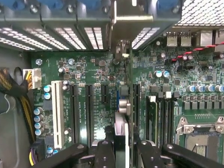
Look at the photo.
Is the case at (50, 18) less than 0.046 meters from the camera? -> Nope
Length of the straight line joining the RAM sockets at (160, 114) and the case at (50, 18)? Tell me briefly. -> Roughly 0.171 meters in a straight line.
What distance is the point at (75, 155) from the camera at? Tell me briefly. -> Somewhere near 0.091 meters.
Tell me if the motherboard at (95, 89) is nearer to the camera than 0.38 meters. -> Yep
